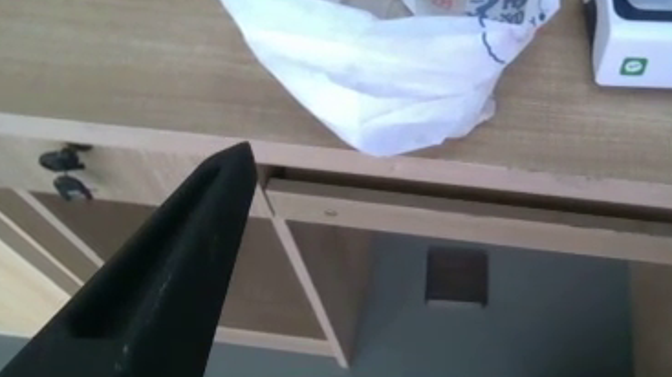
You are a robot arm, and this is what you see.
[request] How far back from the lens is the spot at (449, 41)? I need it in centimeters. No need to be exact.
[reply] Roughly 38 cm from the viewpoint.
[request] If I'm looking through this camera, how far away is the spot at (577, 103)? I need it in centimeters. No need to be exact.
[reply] About 43 cm from the camera.
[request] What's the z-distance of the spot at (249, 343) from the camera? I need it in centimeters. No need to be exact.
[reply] The depth is 108 cm.
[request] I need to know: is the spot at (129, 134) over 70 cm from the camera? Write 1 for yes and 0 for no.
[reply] 0
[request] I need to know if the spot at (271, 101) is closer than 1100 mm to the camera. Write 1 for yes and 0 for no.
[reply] 1
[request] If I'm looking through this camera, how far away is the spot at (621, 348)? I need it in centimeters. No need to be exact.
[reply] Around 100 cm.
